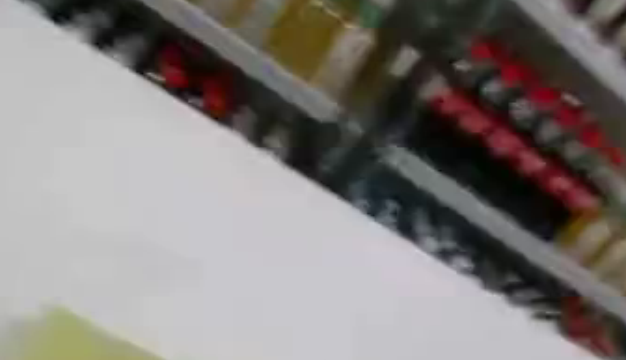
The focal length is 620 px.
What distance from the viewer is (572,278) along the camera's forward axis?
1.201 metres

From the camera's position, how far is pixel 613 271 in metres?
1.222

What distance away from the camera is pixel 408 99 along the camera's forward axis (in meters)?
0.977

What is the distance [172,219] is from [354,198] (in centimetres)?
83.5

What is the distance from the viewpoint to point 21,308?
28.4 cm

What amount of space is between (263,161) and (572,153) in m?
0.793

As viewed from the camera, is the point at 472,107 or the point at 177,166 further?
the point at 472,107

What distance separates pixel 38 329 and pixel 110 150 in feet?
0.555

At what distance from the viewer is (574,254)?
1.206 m

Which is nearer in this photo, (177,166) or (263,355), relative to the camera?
(263,355)

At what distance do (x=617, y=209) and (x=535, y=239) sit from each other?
0.185 metres

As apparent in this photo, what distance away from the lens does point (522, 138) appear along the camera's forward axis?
3.659 ft

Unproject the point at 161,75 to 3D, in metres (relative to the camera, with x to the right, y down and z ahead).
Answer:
(-0.241, -0.168, 1.077)

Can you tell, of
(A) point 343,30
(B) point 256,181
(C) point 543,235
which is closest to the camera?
(B) point 256,181

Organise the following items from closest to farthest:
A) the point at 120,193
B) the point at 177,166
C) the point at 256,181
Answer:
the point at 120,193 < the point at 177,166 < the point at 256,181

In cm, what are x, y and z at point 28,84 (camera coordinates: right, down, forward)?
(-17.8, -5.9, 43.3)

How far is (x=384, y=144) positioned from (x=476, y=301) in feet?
1.523

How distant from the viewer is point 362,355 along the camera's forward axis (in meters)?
0.403

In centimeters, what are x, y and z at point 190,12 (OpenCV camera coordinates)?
(-17.9, -25.3, 100.2)

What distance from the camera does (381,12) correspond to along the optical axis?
1.037 m

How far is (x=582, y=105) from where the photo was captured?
140.1cm

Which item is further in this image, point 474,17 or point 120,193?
point 474,17

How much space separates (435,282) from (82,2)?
0.878 metres
